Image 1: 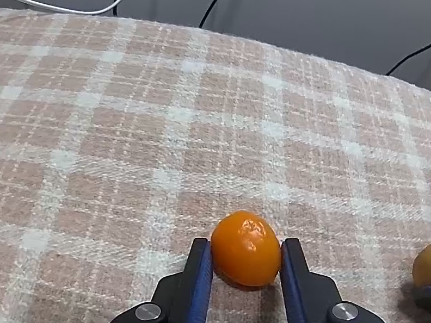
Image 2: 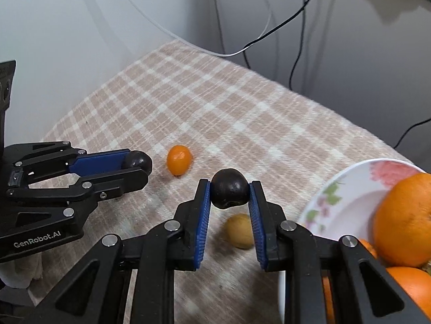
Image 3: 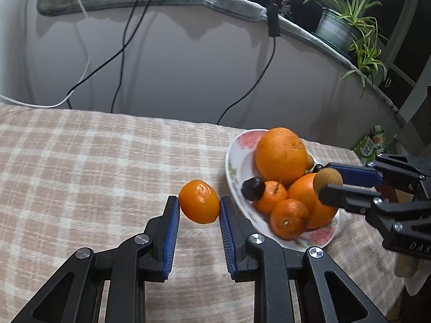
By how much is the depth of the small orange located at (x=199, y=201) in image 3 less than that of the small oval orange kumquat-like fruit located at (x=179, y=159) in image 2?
7.3 cm.
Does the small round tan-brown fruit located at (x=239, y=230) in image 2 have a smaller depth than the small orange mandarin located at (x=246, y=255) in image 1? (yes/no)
No.
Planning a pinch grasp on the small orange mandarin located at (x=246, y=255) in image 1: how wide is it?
2.5 cm.
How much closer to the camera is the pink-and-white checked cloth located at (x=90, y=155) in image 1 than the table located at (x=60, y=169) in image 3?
3.3 cm.
